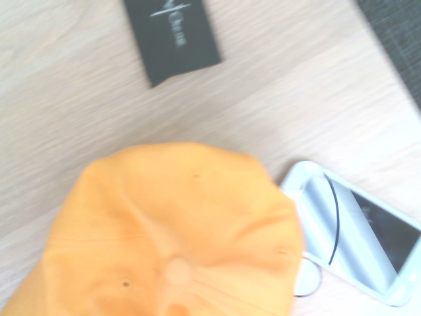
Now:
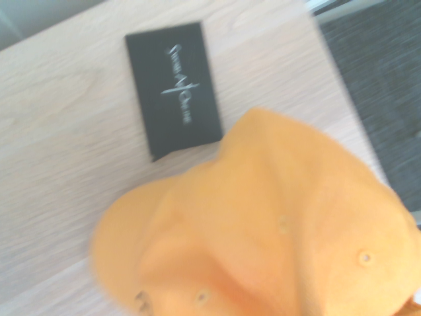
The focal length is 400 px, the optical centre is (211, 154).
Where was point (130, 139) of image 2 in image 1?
[126, 66]
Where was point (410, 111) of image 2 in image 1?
out of view
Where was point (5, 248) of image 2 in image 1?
[18, 175]
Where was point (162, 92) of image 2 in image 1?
[151, 15]
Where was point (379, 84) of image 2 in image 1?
out of view
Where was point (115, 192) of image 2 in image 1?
[115, 119]
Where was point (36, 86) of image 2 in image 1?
[32, 17]
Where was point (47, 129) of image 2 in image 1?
[46, 59]
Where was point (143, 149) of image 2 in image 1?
[140, 75]
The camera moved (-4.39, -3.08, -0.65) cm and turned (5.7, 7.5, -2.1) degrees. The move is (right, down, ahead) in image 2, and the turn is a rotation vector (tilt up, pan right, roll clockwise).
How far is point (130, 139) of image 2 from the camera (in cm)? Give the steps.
In image 1: (126, 66)
Lens distortion: small
Corrected for the turn = (126, 66) rotated by (-5.7, -7.5, 2.1) degrees = (74, 101)
Disparity in x = 74 - 130 = -56 px
Pixels from centre = 74 - 211 = -137 px
Depth = (focal length * move right - pixels from centre * move ahead) / disparity = (400 * (-4.39) - (-137) * (-0.65)) / (-56) = (-1756 - 89.05) / (-56) = -1845.05 / (-56) = 32.9 cm
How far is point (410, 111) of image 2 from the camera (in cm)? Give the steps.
In image 1: out of view, so can't triangulate
Depth by eye: about 109.9 cm
